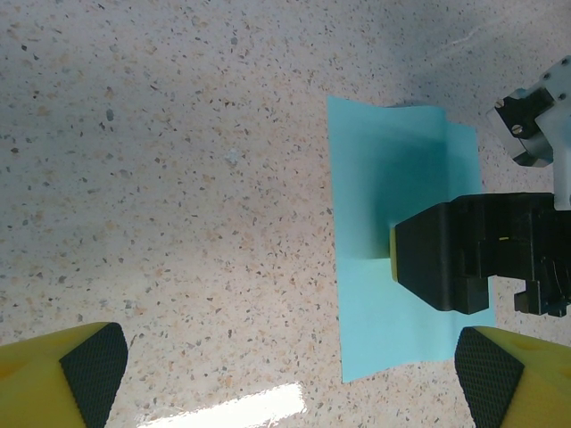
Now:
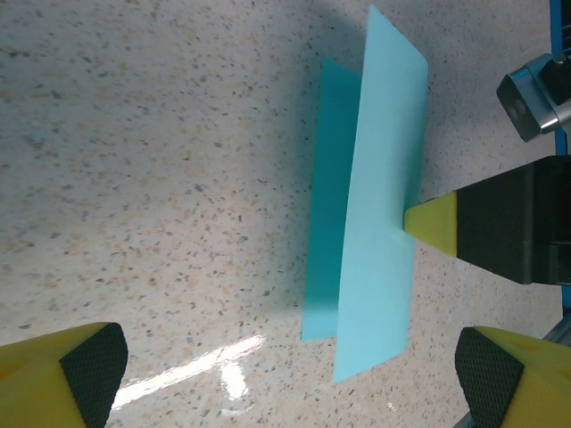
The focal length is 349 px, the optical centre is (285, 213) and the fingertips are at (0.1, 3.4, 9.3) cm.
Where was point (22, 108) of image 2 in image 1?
[227, 139]
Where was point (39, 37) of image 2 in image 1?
[242, 93]
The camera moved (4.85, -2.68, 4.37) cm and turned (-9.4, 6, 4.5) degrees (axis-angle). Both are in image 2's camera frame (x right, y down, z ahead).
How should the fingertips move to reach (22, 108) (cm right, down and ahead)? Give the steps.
In image 1: (227, 139)
Lens distortion: small
With the camera's turn undone = (227, 139) rotated by (9.4, -6, -4.5) degrees = (176, 80)
Disparity in x = 176 - 22 = 154 px
Pixels from centre = 176 - 285 = -109 px
Depth = (focal length * move right - pixels from centre * move ahead) / disparity = (349 * 4.85 - (-109) * 4.37) / 154 = (1692.65 - (-476.33)) / 154 = 2168.98 / 154 = 14.1 cm
Right of the camera ~ -10.8 cm
Down from the camera ~ -4.3 cm
From the fingertips = (right, down, depth) - fingertips = (-10.8, -4.3, 14.1) - (0.1, 3.4, 9.3) = (-10.9, -7.7, 4.8) cm
Is that point where the fingertips would close? no
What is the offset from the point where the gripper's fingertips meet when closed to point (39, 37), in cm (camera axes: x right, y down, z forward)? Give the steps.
In image 1: (242, 93)
Lens distortion: small
With the camera's turn undone = (242, 93) rotated by (9.4, -6, -4.5) degrees = (187, 27)
Disparity in x = 187 - 39 = 148 px
Pixels from centre = 187 - 285 = -98 px
Depth = (focal length * move right - pixels from centre * move ahead) / disparity = (349 * 4.85 - (-98) * 4.37) / 148 = (1692.65 - (-428.26)) / 148 = 2120.91 / 148 = 14.3 cm
Right of the camera = (x - centre x) * depth / focal length = (39 - 285) * 14.3 / 349 = -10.1 cm
Down from the camera = (y - centre y) * depth / focal length = (37 - 213) * 14.3 / 349 = -7.2 cm
From the fingertips = (right, down, depth) - fingertips = (-10.1, -7.2, 14.3) - (0.1, 3.4, 9.3) = (-10.2, -10.6, 5.0) cm
Is that point where the fingertips would close? no
